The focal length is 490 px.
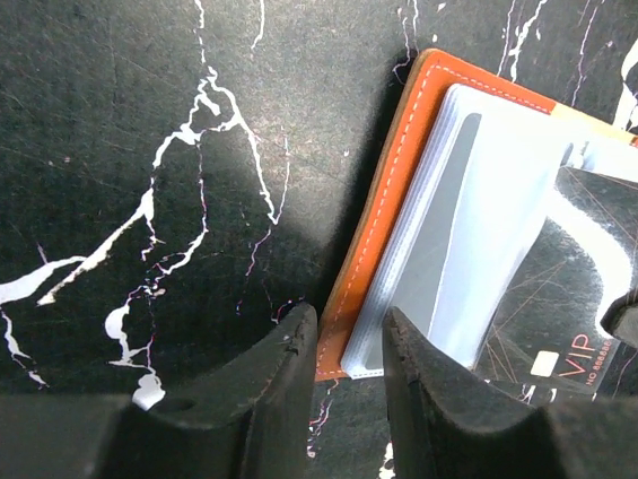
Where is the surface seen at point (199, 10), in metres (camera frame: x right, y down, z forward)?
(-0.024, -0.047, 0.104)

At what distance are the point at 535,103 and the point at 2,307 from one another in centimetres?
15.2

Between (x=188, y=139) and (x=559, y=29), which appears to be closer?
(x=188, y=139)

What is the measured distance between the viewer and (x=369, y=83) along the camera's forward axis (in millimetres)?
126

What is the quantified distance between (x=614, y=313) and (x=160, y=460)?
0.186 m

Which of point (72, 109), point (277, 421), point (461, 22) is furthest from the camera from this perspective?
point (461, 22)

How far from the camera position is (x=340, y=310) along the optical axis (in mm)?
148

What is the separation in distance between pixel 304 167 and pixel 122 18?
5.2 centimetres

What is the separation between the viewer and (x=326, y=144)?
0.422 ft

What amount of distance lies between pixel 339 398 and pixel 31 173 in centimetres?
11.8

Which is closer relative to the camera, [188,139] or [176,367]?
[188,139]

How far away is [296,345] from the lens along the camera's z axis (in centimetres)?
10.8

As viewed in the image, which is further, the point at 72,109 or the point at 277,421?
the point at 72,109

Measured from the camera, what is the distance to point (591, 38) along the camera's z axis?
15.0 centimetres

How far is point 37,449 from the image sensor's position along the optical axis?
0.032 metres

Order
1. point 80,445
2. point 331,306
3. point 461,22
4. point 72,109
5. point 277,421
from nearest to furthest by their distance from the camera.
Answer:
1. point 80,445
2. point 277,421
3. point 72,109
4. point 461,22
5. point 331,306

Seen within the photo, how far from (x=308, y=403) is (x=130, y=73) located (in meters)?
0.090

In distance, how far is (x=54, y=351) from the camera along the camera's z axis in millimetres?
123

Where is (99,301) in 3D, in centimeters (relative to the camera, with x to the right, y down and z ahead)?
(-5.3, 1.5, 12.2)

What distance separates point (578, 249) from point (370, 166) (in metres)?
0.083

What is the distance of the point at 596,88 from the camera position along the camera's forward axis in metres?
0.160

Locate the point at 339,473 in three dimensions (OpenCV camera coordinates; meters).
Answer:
(0.008, 0.094, 0.192)

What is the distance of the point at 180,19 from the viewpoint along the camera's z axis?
103 mm
